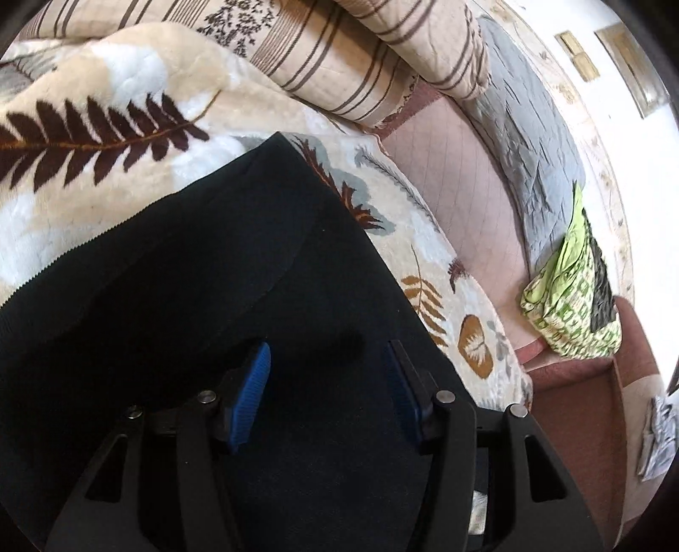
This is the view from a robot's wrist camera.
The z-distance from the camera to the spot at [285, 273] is 14.2 cm.
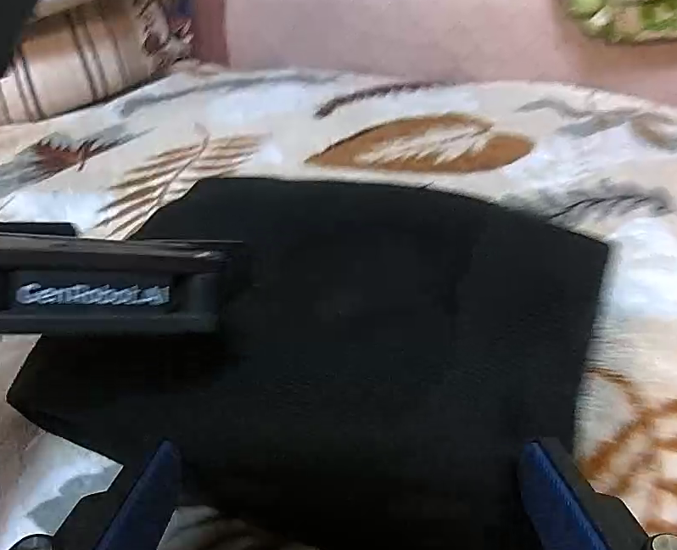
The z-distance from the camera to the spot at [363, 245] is 19.8 cm.
